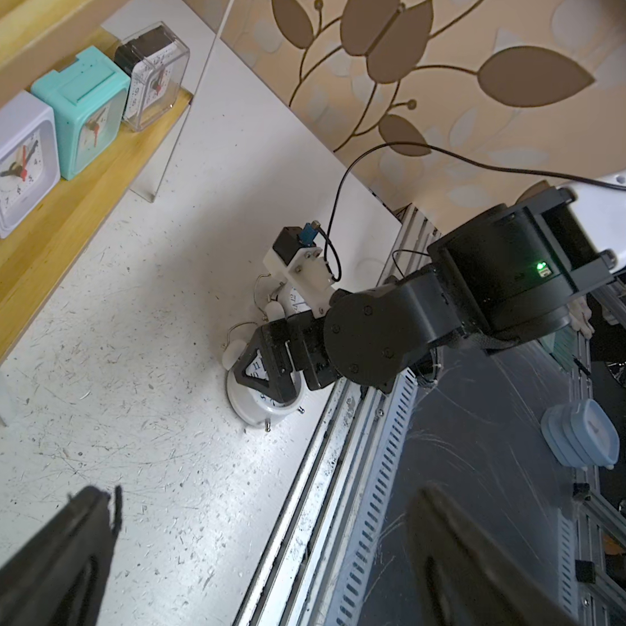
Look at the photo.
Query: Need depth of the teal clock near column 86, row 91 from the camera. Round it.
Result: 23 centimeters
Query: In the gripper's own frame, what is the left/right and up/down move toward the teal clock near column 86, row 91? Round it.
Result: left by 11 centimeters, up by 9 centimeters
